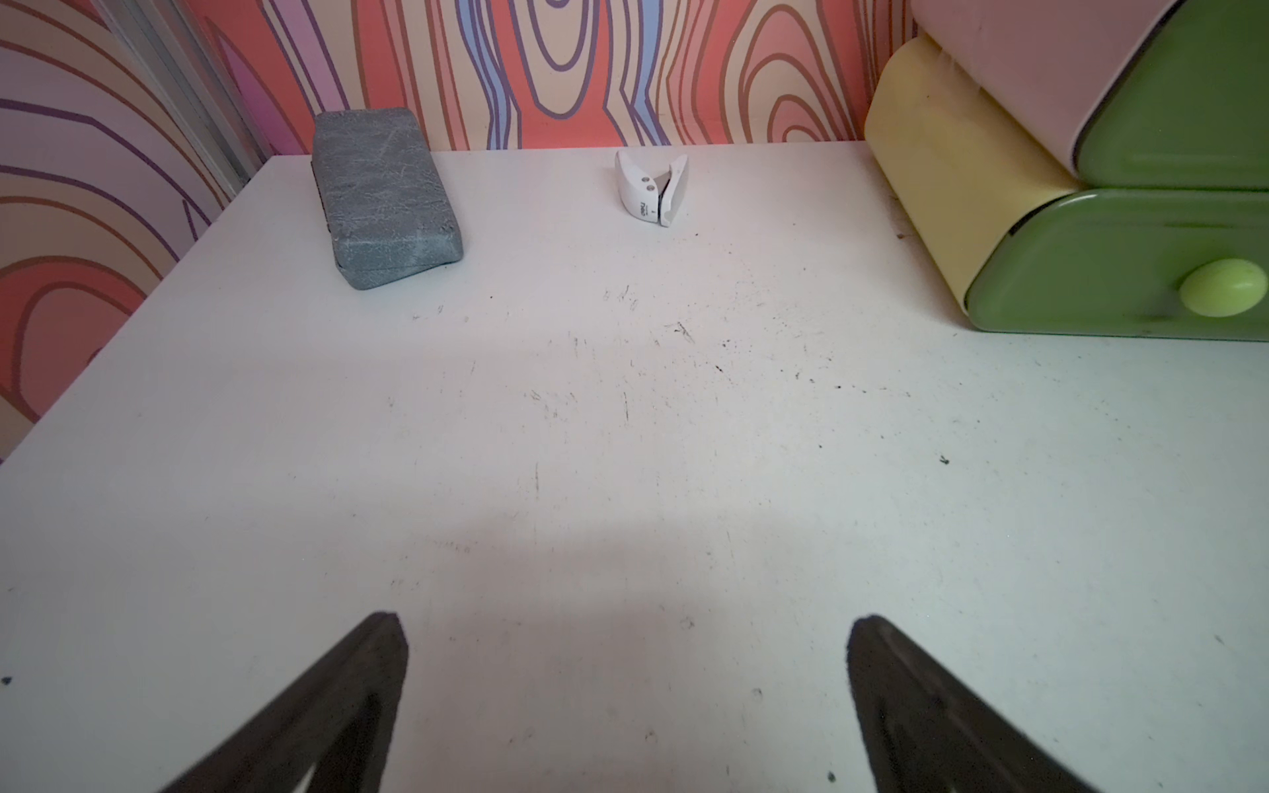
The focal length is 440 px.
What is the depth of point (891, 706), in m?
0.081
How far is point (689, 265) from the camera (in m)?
0.278
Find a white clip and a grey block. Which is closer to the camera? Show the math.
White clip: pixel (650, 196), depth ≈ 29.0 cm
Grey block: pixel (390, 213), depth ≈ 25.8 cm
Comparison: 25.8 < 29.0
Closer: grey block
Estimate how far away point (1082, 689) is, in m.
0.146
